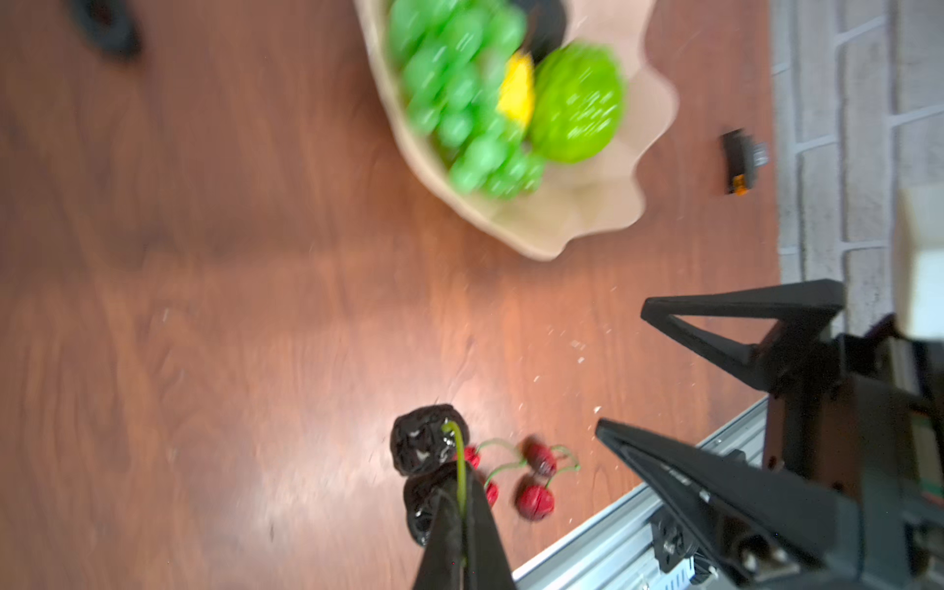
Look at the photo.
required jaw opening for the bumpy green ball seen at (578, 84)	0.063 m
nearer the camera, the bumpy green ball seen at (578, 84) or the bowl	the bumpy green ball
